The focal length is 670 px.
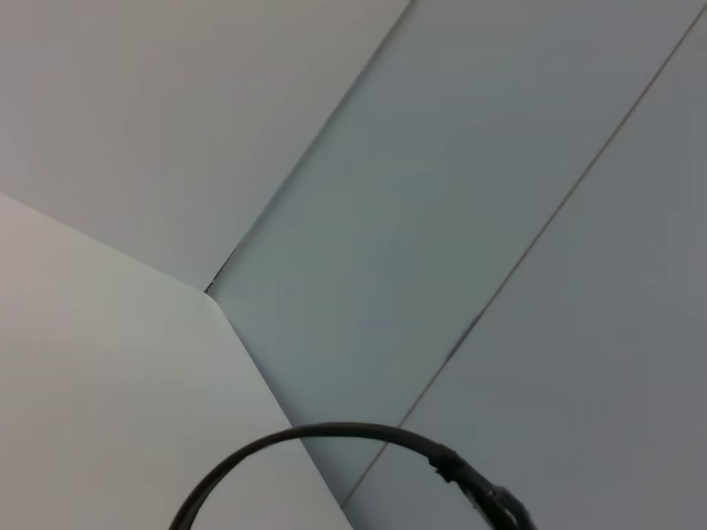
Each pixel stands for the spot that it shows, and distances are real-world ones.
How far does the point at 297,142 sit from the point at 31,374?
45.8cm

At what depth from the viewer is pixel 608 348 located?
0.465m

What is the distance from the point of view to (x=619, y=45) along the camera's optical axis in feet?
1.849

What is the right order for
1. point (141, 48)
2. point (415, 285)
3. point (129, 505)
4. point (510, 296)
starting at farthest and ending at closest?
1. point (141, 48)
2. point (415, 285)
3. point (510, 296)
4. point (129, 505)

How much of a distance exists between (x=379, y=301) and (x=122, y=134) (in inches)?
13.30

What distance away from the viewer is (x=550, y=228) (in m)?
0.542

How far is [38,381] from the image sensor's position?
44.4 cm

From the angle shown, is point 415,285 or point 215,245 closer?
point 415,285

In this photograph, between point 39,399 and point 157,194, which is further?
point 157,194

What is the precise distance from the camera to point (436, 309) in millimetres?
594

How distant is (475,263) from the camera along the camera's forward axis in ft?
1.911

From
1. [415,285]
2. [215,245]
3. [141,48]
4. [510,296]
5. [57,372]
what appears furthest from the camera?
[215,245]

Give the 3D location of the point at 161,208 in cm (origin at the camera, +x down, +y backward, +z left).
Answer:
(-6.8, -78.4, 23.2)

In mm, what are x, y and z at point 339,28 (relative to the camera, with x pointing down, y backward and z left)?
(-276, -777, 24)

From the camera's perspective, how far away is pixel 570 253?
20.46 inches

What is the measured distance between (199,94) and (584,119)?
0.414 meters

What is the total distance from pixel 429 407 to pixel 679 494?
0.208 meters

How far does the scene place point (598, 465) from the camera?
0.436 m

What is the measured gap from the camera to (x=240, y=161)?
2.624 ft

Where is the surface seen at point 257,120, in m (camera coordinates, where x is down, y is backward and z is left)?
(-0.171, -0.786, 0.121)

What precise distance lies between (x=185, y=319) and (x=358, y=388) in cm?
22.3

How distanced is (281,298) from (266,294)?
0.030 meters

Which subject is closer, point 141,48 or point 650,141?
point 650,141
